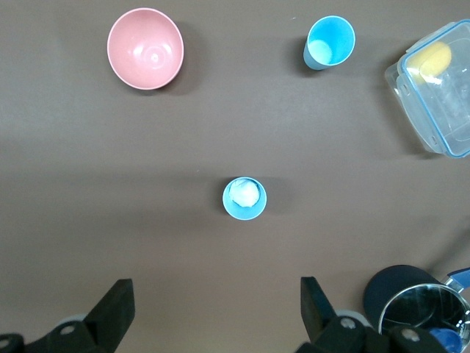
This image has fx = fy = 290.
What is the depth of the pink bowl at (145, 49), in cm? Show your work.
True size ≈ 13.1 cm
Edge pixels: (107, 48), (183, 48)
Size in the image = 183 - 107 = 76 px
Depth = focal length · true size / size in the image = 290 · 13.1 / 76 = 50.0 cm
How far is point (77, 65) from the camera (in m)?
0.55
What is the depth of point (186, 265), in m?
0.60
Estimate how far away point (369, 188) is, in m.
0.57
